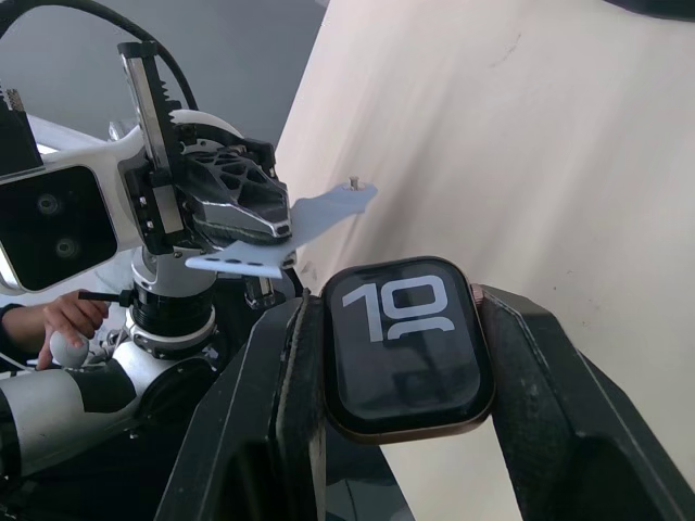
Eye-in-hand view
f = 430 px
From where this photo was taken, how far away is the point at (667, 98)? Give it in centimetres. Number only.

14.5

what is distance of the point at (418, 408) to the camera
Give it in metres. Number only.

0.076

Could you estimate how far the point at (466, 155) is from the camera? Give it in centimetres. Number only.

23.7

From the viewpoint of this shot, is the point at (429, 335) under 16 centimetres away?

yep

